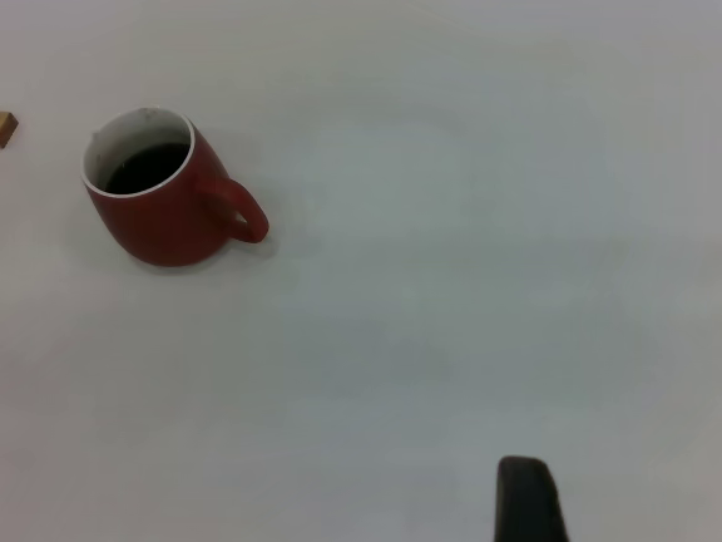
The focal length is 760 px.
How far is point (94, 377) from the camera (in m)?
0.530
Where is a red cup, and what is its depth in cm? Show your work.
Location: (158, 206)
Endpoints: (116, 238), (216, 155)
Size in pixels = √((216 − 116)² + (238 − 155)²) = 130 px
Actual size ≈ 9.1 cm
Depth = focal length × actual size ÷ size in pixels = 760 × 9.1 ÷ 130 = 53.2 cm
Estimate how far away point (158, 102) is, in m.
0.651
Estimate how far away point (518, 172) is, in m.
0.582
